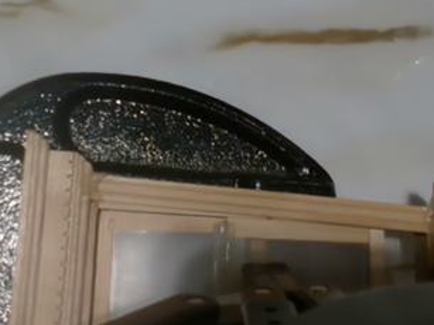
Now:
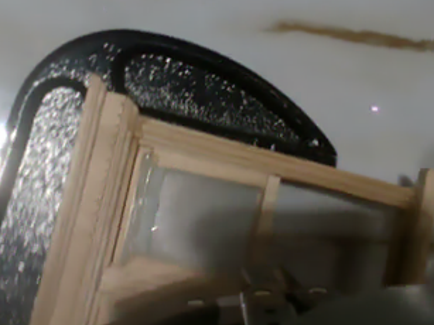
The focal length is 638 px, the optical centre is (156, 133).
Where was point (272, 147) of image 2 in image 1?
[256, 185]
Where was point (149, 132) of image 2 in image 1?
[108, 191]
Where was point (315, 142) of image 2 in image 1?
[306, 170]
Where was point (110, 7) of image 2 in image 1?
[36, 53]
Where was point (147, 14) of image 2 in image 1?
[81, 54]
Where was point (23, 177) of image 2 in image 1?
out of view
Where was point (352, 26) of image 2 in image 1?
[313, 27]
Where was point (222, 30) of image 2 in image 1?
[170, 57]
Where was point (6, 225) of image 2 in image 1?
out of view
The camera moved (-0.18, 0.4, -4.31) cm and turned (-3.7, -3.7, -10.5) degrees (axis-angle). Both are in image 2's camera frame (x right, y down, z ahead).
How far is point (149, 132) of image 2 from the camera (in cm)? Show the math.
Same point in image 1: (108, 191)
Lens distortion: small
Corrected for the turn = (108, 191) rotated by (3.7, 3.7, 10.5) degrees = (143, 144)
Disparity in y = 144 − 132 = 12 px
Pixels from centre = 144 − 133 = 11 px
Depth = (focal length × move down − pixels from centre × move ahead) / disparity = (638 × 0.4 − 11 × (-4.31)) / 12 = (255.2 − (-47.41)) / 12 = 302.61 / 12 = 25.2 cm
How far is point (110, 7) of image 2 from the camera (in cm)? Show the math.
Same point in image 1: (36, 53)
Lens distortion: small
Corrected for the turn = (36, 53) rotated by (3.7, 3.7, 10.5) degrees = (97, -5)
Disparity in x = 97 − 110 = -13 px
Pixels from centre = 97 − 156 = -59 px
Depth = (focal length × move right − pixels from centre × move ahead) / disparity = (638 × (-0.18) − (-59) × (-4.31)) / (-13) = (-114.84 − 254.29) / (-13) = -369.13 / (-13) = 28.4 cm
